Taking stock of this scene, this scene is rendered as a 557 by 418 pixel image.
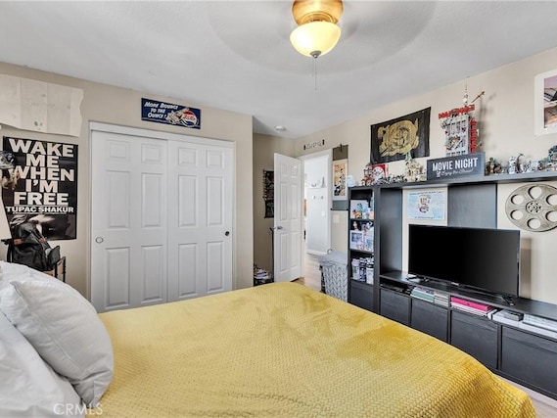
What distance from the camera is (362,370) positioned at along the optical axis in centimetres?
118

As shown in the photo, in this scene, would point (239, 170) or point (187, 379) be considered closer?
point (187, 379)

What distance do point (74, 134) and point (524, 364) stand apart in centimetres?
426

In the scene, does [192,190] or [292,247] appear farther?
[292,247]

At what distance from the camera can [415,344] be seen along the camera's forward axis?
1.41m

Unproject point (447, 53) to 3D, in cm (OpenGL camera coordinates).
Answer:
(135, 124, -226)

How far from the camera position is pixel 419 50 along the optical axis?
7.28ft

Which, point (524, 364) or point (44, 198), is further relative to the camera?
point (44, 198)

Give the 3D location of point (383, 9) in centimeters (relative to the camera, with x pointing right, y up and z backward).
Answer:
(65, 123, -175)

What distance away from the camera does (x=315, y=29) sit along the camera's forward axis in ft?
5.27

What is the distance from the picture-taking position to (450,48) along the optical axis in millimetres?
2194

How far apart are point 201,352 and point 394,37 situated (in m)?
2.36

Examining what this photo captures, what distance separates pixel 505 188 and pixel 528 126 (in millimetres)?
519

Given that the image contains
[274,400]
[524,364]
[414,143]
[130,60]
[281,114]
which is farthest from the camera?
[281,114]

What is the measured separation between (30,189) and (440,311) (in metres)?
3.85

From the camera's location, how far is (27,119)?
262 cm

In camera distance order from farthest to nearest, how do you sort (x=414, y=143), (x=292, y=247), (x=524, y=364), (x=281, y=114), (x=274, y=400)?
(x=292, y=247)
(x=281, y=114)
(x=414, y=143)
(x=524, y=364)
(x=274, y=400)

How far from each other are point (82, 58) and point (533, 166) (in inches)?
148

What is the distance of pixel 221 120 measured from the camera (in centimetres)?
370

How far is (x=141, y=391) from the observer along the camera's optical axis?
42.2 inches

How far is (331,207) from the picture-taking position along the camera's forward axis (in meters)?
4.33

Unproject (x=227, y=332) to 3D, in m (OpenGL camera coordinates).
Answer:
(-0.28, -0.67, -1.56)

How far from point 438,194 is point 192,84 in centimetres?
276
